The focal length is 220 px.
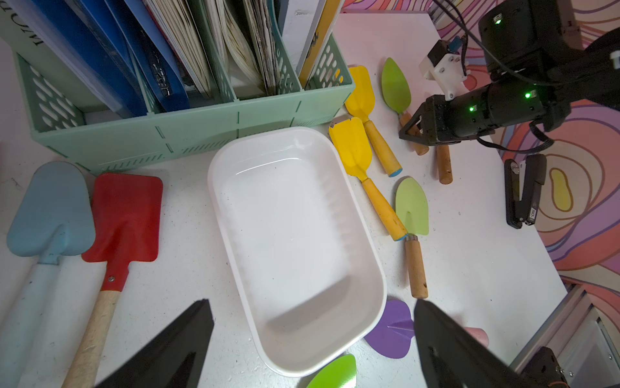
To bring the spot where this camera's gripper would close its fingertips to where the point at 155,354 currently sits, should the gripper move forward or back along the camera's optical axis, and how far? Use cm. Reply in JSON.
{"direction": "back", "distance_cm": 3.1}

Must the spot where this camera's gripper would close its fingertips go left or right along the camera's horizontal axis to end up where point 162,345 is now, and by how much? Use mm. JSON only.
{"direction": "left", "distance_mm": 47}

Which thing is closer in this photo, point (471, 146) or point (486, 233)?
point (486, 233)

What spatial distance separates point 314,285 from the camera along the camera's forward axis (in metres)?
0.301

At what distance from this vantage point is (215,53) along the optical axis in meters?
0.248

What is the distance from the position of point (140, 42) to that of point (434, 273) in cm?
49.7

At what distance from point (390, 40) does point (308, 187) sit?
399 millimetres

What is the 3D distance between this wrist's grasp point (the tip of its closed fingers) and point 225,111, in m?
0.213

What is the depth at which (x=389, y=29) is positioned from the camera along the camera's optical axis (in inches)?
19.79

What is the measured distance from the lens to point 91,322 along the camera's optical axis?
0.205 m

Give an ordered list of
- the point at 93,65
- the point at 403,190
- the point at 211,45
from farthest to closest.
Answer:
1. the point at 403,190
2. the point at 211,45
3. the point at 93,65

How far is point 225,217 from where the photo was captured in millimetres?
283

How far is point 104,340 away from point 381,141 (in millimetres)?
430

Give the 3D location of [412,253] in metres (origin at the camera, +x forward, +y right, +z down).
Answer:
(0.350, 0.164, 0.095)

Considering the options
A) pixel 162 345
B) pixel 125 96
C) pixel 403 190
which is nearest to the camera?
pixel 162 345

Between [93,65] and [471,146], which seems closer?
[93,65]

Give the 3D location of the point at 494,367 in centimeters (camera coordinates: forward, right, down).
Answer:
(6.0, 5.1, 4.6)

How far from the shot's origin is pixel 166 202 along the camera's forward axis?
0.878ft

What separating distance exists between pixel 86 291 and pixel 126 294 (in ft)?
0.116

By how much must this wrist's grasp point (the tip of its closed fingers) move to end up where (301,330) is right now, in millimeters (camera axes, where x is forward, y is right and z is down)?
(187, -13, 120)

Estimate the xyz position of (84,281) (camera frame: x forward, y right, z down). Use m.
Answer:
(0.225, -0.236, 0.088)

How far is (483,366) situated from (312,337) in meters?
0.253

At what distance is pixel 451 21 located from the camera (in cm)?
58.3

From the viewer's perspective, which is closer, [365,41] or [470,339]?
[470,339]

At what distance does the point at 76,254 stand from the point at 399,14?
722mm

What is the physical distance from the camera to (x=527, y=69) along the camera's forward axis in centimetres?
25.1

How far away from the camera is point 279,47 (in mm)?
286
